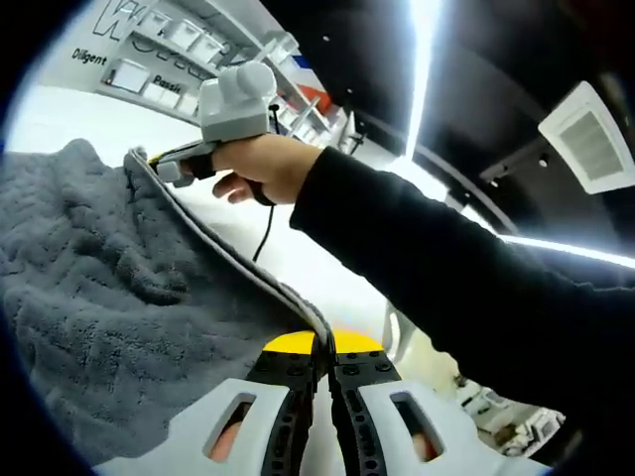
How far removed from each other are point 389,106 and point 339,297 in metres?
4.236

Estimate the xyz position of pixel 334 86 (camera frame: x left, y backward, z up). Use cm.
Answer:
(-28.7, -364.1, 320.2)

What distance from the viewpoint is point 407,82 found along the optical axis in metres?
2.394

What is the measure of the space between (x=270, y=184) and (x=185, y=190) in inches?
6.33

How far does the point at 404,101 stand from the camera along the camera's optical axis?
2.933 meters

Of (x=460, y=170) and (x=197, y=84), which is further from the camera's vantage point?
(x=460, y=170)

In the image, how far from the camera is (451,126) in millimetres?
2671

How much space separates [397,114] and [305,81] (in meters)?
1.957

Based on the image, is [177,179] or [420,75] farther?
[420,75]

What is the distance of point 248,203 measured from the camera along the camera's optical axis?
39.0 cm

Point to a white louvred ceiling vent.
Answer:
(587,134)

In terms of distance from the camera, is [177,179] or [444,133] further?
[444,133]

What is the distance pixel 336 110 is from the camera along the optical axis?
437.1 cm

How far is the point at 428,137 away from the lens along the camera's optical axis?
3.531m

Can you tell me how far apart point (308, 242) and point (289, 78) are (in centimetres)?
295.5

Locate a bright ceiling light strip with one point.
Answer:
(419, 69)

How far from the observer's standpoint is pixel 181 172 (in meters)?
0.178

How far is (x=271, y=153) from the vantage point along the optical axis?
18.6 cm

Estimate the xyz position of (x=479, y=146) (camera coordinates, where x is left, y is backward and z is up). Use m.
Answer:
(-2.654, -2.533, 1.525)
